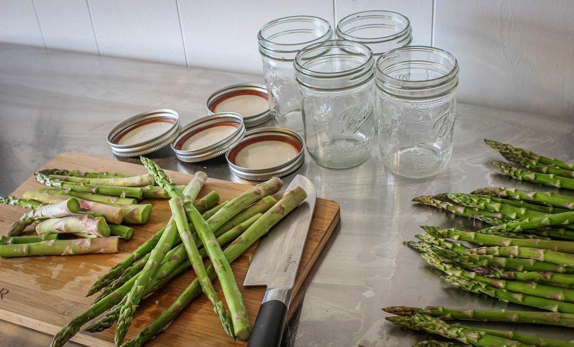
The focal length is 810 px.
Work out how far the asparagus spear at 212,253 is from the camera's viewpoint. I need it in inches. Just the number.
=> 29.6
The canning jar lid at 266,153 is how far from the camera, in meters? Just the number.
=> 0.908
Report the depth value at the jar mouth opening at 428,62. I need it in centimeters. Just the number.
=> 83.6
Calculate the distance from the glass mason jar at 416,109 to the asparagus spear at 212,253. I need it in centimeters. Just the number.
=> 24.7
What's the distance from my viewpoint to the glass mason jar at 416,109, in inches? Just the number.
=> 31.7
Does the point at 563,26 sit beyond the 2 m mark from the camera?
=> No
